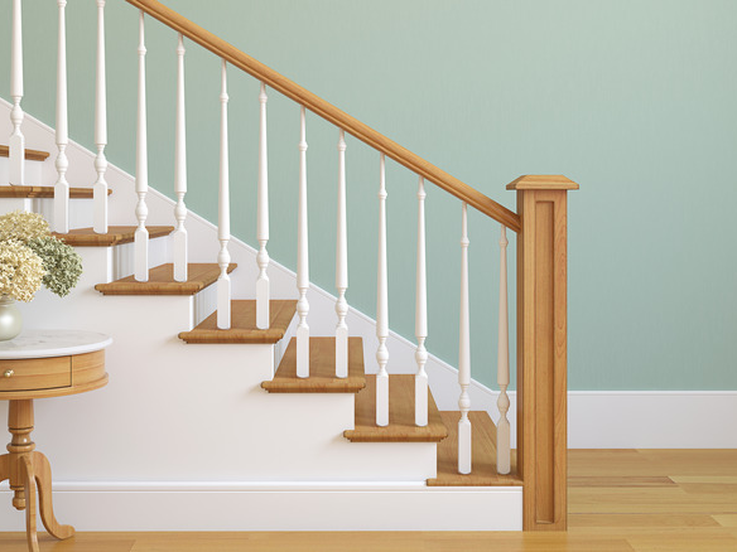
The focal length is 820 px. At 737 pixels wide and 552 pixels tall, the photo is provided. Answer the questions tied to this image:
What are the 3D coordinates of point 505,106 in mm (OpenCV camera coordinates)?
(579, -718, 3497)

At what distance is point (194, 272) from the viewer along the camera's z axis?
9.78ft

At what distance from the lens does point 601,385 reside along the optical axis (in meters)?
3.56

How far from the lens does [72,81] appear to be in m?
3.44

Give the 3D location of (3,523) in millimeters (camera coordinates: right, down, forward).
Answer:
(-1109, 753, 2487)

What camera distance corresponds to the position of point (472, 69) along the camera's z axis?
3.49 meters

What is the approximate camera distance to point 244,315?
2822 millimetres

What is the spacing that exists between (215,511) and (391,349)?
120 cm

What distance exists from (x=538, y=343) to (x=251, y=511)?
1.01 metres

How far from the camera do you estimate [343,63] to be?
3.47 metres

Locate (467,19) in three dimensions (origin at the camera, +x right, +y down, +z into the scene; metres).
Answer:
(0.42, -1.08, 3.48)

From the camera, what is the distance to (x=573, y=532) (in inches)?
99.0

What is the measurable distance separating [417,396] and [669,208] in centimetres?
165

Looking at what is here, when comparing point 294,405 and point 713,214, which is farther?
point 713,214

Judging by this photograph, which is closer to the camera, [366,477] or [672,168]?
[366,477]

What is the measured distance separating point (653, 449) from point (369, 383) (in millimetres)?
1329

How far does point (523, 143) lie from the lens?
350cm

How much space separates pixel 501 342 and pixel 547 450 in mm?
355

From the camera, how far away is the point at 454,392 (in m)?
3.52

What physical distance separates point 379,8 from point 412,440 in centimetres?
190
